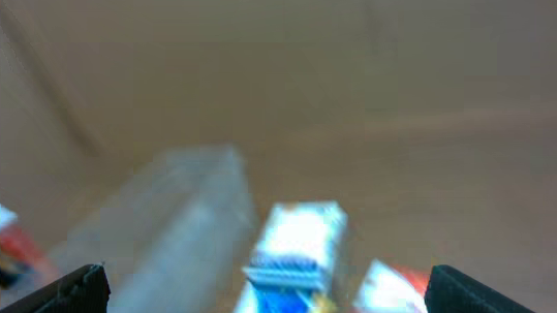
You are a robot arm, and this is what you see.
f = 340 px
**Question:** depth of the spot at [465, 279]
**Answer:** 0.082 m

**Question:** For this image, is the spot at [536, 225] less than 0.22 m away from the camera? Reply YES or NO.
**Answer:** NO

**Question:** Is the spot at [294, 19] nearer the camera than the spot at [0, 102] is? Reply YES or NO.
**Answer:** YES

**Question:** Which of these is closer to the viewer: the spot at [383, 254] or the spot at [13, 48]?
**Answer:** the spot at [383, 254]

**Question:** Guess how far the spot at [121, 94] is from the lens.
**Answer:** 0.829 m

